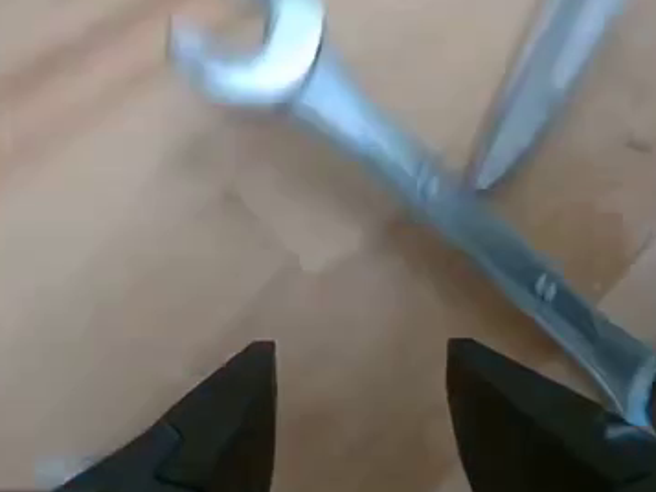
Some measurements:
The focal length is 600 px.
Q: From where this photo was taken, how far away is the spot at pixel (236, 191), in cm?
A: around 12.9 cm
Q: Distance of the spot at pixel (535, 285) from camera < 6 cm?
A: no
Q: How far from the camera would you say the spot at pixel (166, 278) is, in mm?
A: around 121 mm
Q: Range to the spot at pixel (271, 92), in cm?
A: around 13.6 cm
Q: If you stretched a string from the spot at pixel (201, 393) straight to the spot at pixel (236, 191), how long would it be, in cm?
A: around 6.0 cm
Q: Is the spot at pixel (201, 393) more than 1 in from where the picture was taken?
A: yes
